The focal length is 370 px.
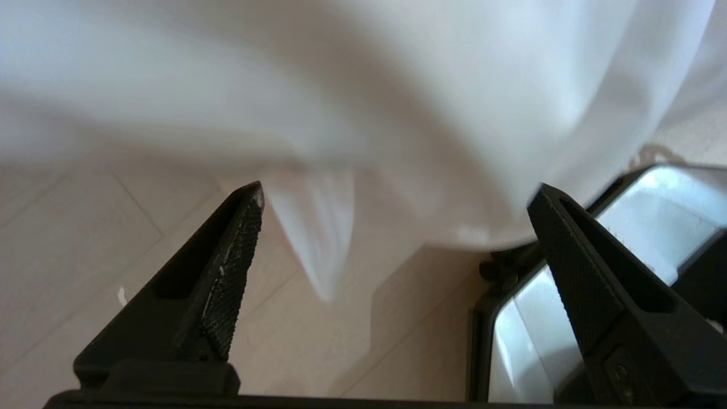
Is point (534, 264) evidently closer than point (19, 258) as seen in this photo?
Yes

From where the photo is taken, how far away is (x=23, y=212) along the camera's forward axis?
0.60m

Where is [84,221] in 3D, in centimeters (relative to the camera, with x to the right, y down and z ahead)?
(-45.8, 2.2, 60.0)

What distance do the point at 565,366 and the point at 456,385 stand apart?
0.29 metres

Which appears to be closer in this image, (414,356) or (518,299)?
(518,299)

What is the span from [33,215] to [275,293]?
418 mm

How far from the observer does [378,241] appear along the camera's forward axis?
1.996 feet

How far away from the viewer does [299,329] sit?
1.986ft

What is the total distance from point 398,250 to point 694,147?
0.52m

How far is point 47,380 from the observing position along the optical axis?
572 mm

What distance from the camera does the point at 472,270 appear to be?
0.62m

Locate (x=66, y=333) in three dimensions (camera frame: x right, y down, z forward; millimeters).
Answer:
(-473, 199, 581)

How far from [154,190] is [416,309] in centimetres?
46.8

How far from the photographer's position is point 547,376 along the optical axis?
14.23 inches

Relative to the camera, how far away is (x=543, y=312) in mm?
368

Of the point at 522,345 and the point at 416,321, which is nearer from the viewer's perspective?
the point at 522,345

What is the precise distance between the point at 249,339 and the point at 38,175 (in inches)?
17.43

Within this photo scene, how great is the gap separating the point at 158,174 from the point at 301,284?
0.29 m

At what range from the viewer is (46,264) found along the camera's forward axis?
594mm

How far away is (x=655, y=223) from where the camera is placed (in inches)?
14.95

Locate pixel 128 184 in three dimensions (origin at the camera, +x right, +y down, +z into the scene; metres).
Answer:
(-0.383, -0.039, 0.599)
